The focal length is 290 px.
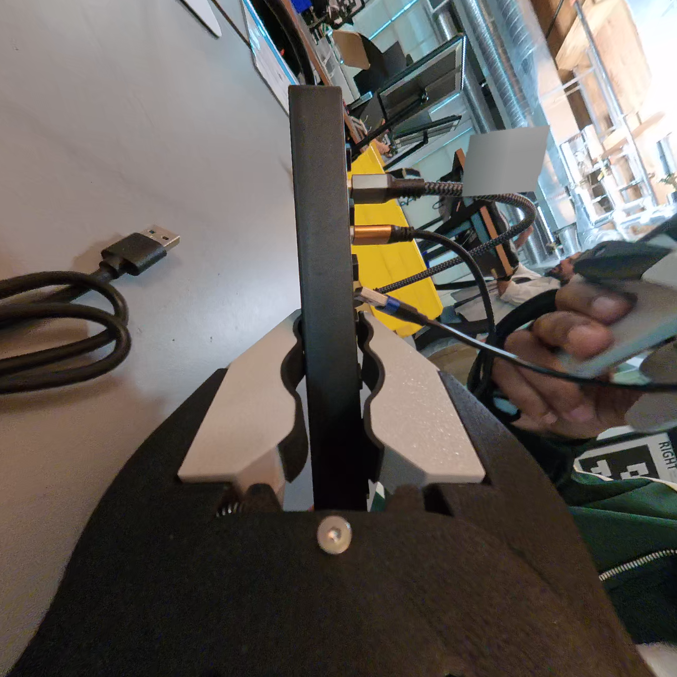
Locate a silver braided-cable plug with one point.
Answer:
[370,187]

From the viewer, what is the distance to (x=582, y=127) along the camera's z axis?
398.8 centimetres

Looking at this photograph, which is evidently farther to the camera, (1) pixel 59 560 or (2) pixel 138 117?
(2) pixel 138 117

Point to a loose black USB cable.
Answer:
(137, 252)

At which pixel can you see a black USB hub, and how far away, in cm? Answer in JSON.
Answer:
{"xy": [318, 226], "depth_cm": 10.7}

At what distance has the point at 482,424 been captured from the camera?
0.075 metres

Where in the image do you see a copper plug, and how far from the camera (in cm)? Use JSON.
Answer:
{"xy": [373, 233], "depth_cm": 13.4}

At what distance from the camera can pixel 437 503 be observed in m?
0.063

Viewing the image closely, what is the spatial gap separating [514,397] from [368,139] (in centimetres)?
137.0

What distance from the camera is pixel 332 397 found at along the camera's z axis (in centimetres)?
10.6

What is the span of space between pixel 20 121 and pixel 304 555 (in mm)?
173

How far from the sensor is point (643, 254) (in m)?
0.125

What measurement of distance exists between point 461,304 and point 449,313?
4.02 inches

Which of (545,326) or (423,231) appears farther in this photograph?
(545,326)

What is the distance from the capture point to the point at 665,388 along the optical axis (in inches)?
4.88

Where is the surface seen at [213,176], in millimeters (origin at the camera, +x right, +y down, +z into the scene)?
(-92, -119, 211)

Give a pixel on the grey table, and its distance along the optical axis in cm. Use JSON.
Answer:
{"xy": [107, 126], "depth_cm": 14.3}

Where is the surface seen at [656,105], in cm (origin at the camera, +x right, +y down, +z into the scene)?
(301.3, -220.3, 271.4)

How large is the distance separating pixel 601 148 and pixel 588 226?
888 millimetres

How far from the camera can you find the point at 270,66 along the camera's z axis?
509 millimetres

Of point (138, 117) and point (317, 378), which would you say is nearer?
point (317, 378)

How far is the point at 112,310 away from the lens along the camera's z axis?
0.111 meters
